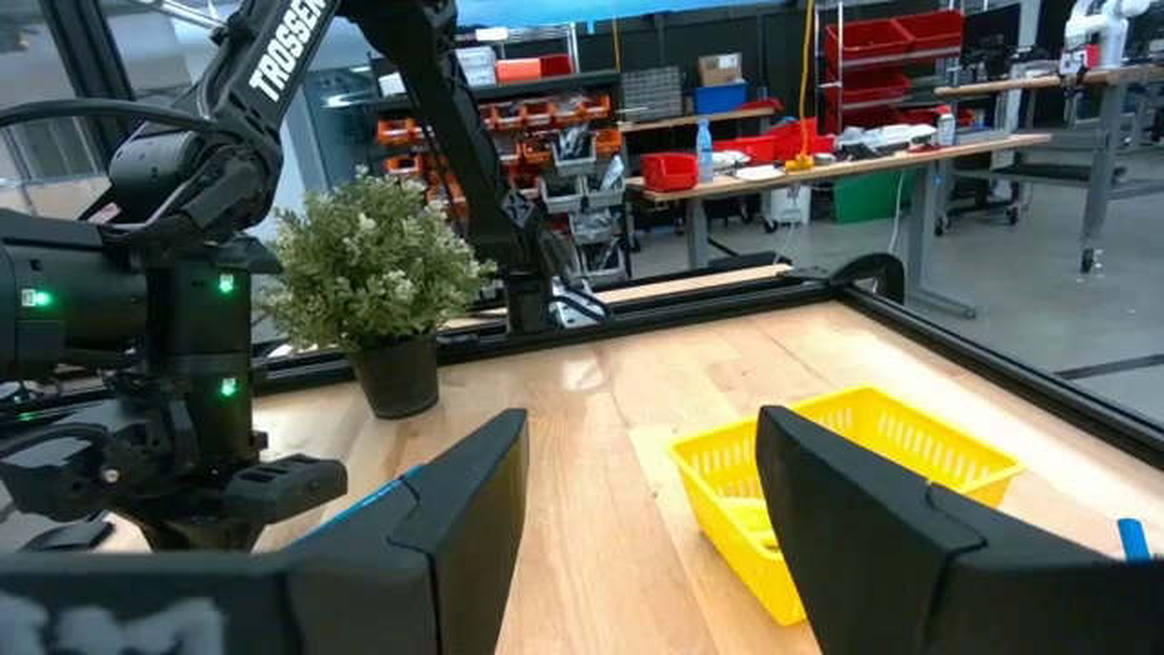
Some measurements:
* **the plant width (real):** 15.7 centimeters.
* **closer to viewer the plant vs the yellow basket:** The yellow basket.
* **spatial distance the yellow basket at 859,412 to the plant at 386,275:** 36.1 centimeters.
